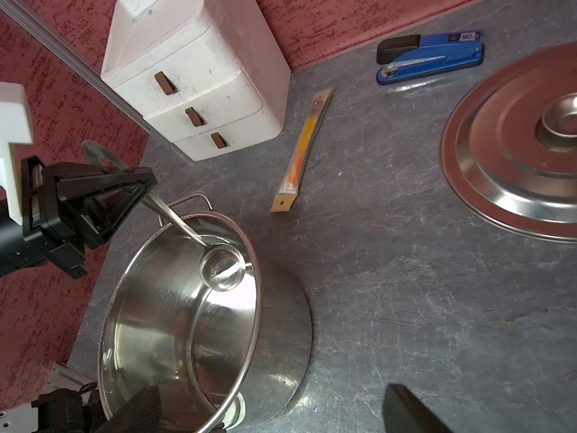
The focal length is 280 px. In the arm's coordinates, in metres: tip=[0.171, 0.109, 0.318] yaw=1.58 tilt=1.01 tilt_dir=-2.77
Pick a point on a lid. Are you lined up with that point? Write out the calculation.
Lid: at (556, 142)
Where the gripper would land, going straight down: (396, 395)
Error right in the image ≈ 0.221 m
Error up in the image ≈ 0.251 m
Image right, in the arm's axes = (cos(yaw), sin(yaw)) = (cos(1.58), sin(1.58)) = (-0.009, 1.000)
Image up, in the arm's axes = (-sin(yaw), cos(yaw)) = (-1.000, -0.009)
Move = error right × image right + error up × image up = 0.221 × (-0.009, 1.000) + 0.251 × (-1.000, -0.009) = (-0.253, 0.219) m
Target = tip + move = (0.171, 0.109) + (-0.253, 0.219) = (-0.082, 0.328) m
Length of the move = √((-0.253)² + 0.219²) = 0.335 m
Lined up (within 0.02 m)? 0.335 ≥ 0.02, so no
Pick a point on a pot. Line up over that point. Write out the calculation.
Pot: at (221, 348)
Where the gripper would land, going straight down: (396, 395)
Error right in the image ≈ -0.264 m
Error up in the image ≈ 0.063 m
Image right, in the arm's axes = (cos(yaw), sin(yaw)) = (cos(1.58), sin(1.58)) = (-0.009, 1.000)
Image up, in the arm's axes = (-sin(yaw), cos(yaw)) = (-1.000, -0.009)
Move = error right × image right + error up × image up = -0.264 × (-0.009, 1.000) + 0.063 × (-1.000, -0.009) = (-0.061, -0.265) m
Target = tip + move = (0.171, 0.109) + (-0.061, -0.265) = (0.110, -0.156) m
Length of the move = √((-0.061)² + (-0.265)²) = 0.272 m
Lined up before the move (within 0.02 m)? 0.272 ≥ 0.02, so no
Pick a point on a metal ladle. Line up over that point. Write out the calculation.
Metal ladle: at (221, 265)
Where the gripper would land, going straight down: (396, 395)
Error right in the image ≈ -0.247 m
Error up in the image ≈ 0.188 m
Image right, in the arm's axes = (cos(yaw), sin(yaw)) = (cos(1.58), sin(1.58)) = (-0.009, 1.000)
Image up, in the arm's axes = (-sin(yaw), cos(yaw)) = (-1.000, -0.009)
Move = error right × image right + error up × image up = -0.247 × (-0.009, 1.000) + 0.188 × (-1.000, -0.009) = (-0.186, -0.249) m
Target = tip + move = (0.171, 0.109) + (-0.186, -0.249) = (-0.015, -0.140) m
Length of the move = √((-0.186)² + (-0.249)²) = 0.311 m
Lined up before the move (within 0.02 m)? 0.311 ≥ 0.02, so no
